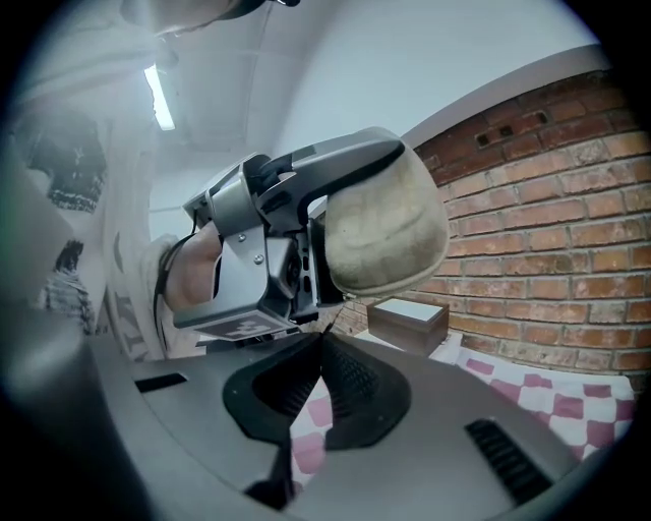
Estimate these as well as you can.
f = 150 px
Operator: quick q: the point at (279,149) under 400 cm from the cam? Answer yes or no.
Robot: Yes.
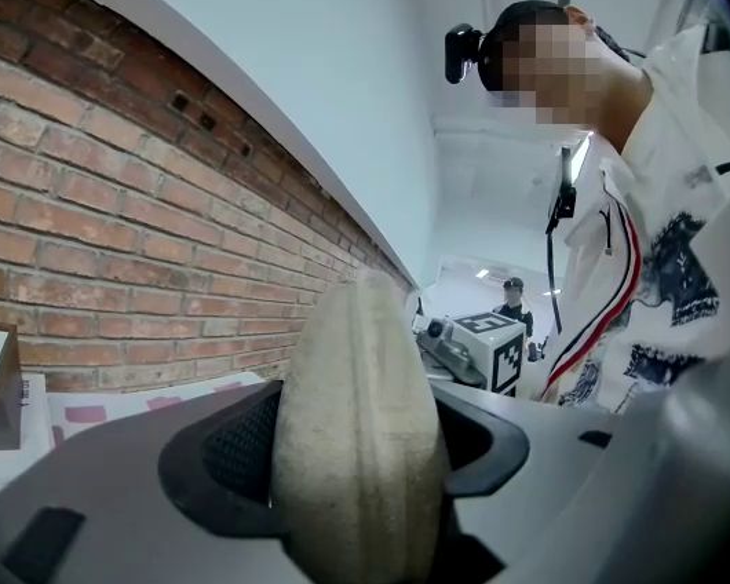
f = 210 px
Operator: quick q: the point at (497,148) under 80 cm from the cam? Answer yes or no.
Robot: No.
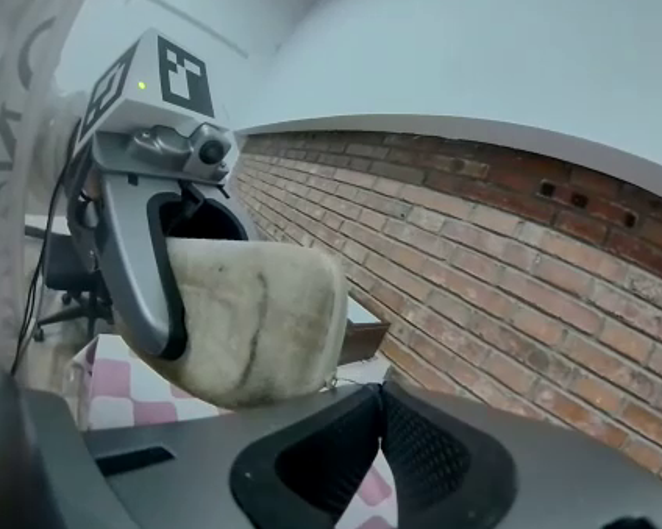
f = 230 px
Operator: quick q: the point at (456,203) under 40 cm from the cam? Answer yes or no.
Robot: No.
